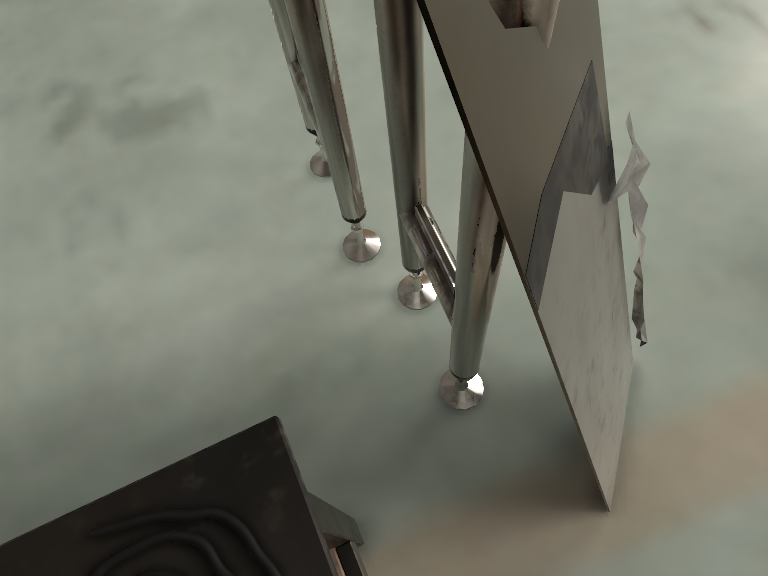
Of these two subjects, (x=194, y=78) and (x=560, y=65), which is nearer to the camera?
(x=560, y=65)

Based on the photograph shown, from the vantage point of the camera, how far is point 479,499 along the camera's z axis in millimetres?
936

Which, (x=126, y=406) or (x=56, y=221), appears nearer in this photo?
(x=126, y=406)

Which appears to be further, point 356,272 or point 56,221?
point 56,221

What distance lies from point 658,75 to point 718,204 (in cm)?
39.0

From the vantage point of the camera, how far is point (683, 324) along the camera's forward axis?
1.047 metres

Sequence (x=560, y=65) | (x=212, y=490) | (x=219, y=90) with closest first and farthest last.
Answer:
(x=560, y=65), (x=212, y=490), (x=219, y=90)

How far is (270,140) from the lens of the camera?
1.350m

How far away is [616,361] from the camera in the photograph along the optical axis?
79.0 centimetres

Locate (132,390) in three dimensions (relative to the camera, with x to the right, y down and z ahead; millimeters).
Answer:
(-498, 203, 1081)

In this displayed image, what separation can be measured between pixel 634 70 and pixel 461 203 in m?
1.117

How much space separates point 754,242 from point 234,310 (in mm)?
1079

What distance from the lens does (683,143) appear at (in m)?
1.241

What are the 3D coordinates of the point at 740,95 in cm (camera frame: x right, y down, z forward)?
(84.3, -45.5, 129.0)

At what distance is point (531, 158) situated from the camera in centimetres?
32.9

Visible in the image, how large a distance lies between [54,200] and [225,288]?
20.79 inches

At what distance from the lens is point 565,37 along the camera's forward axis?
0.372 meters

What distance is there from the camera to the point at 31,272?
1230 millimetres

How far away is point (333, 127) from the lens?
0.833m

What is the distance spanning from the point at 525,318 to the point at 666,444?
32.7 centimetres

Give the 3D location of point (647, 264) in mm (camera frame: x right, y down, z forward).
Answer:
(537, -48, 1111)

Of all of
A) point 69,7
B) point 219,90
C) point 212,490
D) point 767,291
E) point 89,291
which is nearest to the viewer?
point 212,490

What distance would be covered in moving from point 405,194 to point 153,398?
2.162 ft
